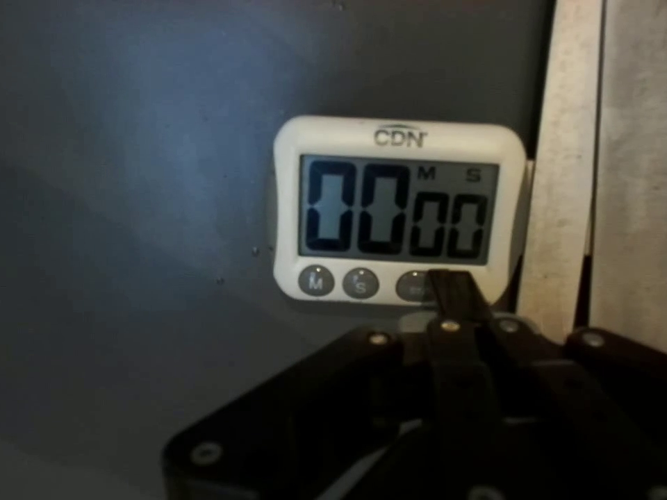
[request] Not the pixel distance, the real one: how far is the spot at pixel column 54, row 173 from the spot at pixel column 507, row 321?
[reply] 16.9cm
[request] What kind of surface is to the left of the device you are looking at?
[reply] It is a smooth, dark grey surface.
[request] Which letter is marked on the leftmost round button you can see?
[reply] The letter M
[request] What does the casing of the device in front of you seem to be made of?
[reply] White plastic
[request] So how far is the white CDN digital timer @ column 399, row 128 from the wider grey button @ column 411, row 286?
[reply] 5.2cm
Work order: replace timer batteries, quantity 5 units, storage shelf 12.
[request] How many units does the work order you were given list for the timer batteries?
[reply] 5 units
